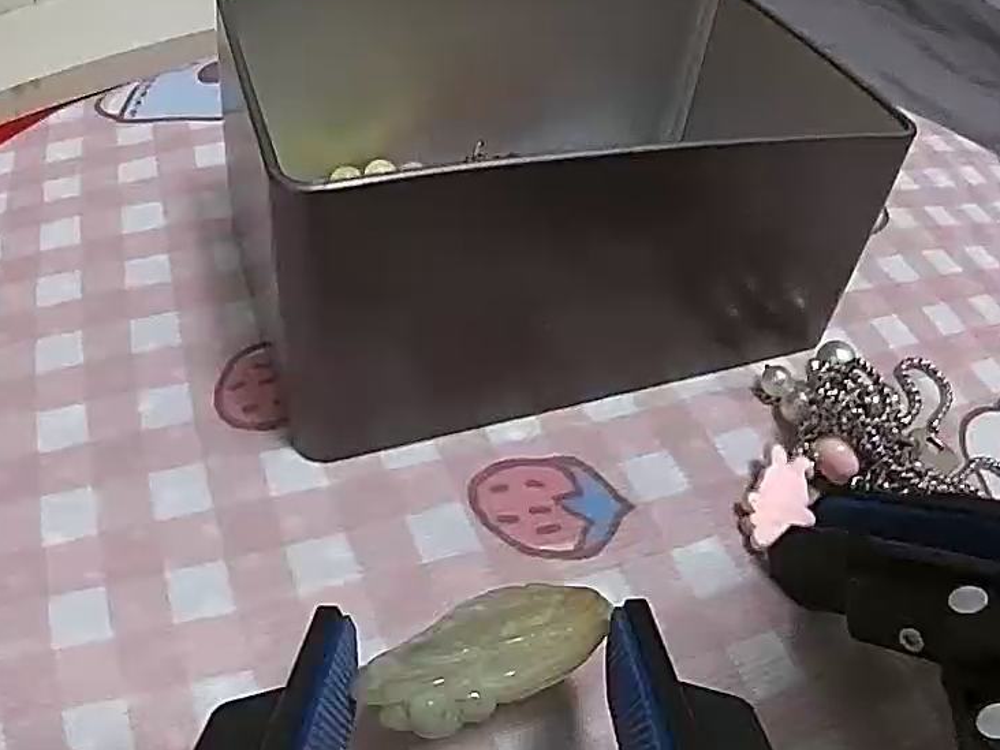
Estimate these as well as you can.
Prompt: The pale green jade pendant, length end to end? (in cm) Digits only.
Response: 4.0

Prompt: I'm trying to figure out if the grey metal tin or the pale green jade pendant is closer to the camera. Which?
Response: pale green jade pendant

